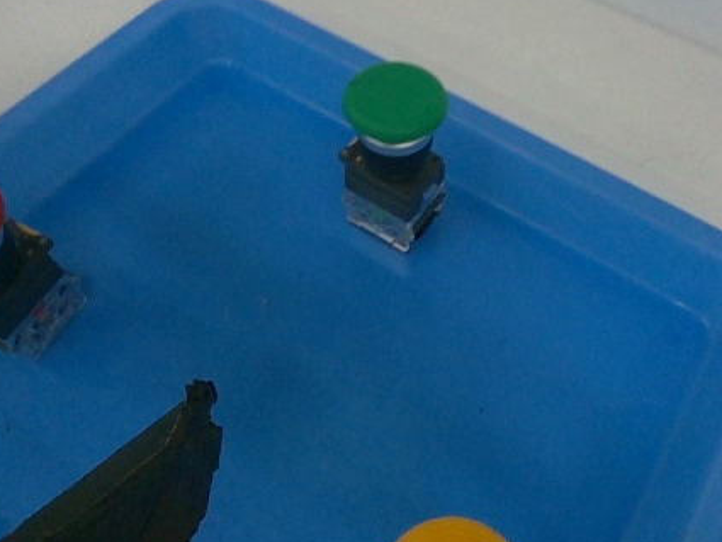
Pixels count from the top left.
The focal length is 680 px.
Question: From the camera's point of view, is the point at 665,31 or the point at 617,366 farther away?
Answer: The point at 665,31.

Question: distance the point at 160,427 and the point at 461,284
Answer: 20.5 centimetres.

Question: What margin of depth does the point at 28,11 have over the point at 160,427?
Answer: 29.6 centimetres.

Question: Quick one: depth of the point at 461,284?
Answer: 28.5 centimetres.

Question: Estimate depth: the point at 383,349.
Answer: 27.2 centimetres.

